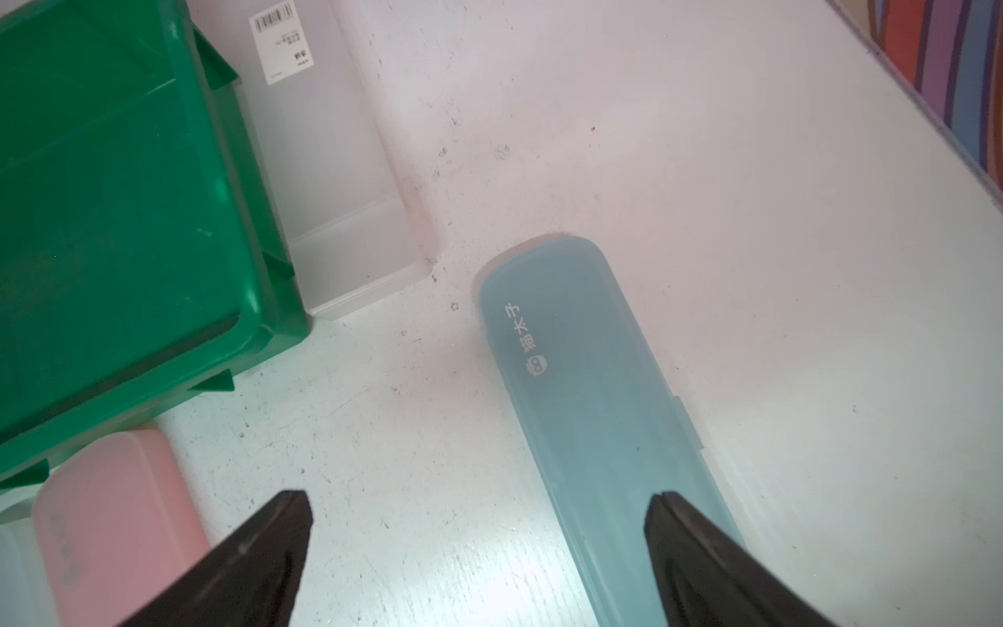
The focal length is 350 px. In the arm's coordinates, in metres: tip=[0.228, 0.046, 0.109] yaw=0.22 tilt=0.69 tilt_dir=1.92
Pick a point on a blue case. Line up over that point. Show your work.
Blue case: pixel (614, 445)
Going straight down, the gripper lands at: (511, 452)
Offset right in the image: about 0.055 m
Offset up in the image: about 0.006 m
Image right, in the arm's axes = (cos(yaw), sin(yaw)) = (cos(0.22), sin(0.22)) = (0.976, 0.218)
Image up, in the arm's axes = (-sin(yaw), cos(yaw)) = (-0.218, 0.976)
Move = offset right * image right + offset up * image up = 0.055 * (0.976, 0.218) + 0.006 * (-0.218, 0.976) = (0.052, 0.018) m
Goal = tip + move = (0.228, 0.046) + (0.052, 0.018) = (0.280, 0.064) m
Distance to move = sqrt(0.052^2 + 0.018^2) = 0.055 m
Already lined up (within 0.02 m)? 0.055 >= 0.02, so no
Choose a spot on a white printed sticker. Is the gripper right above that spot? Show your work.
White printed sticker: pixel (280, 37)
Going straight down, the gripper lands at: (511, 452)
Offset right in the image: about -0.161 m
Offset up in the image: about 0.258 m
Image right, in the arm's axes = (cos(yaw), sin(yaw)) = (cos(0.22), sin(0.22)) = (0.976, 0.218)
Image up, in the arm's axes = (-sin(yaw), cos(yaw)) = (-0.218, 0.976)
Move = offset right * image right + offset up * image up = -0.161 * (0.976, 0.218) + 0.258 * (-0.218, 0.976) = (-0.213, 0.217) m
Goal = tip + move = (0.228, 0.046) + (-0.213, 0.217) = (0.015, 0.263) m
Distance to move = sqrt((-0.213)^2 + 0.217^2) = 0.304 m
Lined up (within 0.02 m)? 0.304 >= 0.02, so no
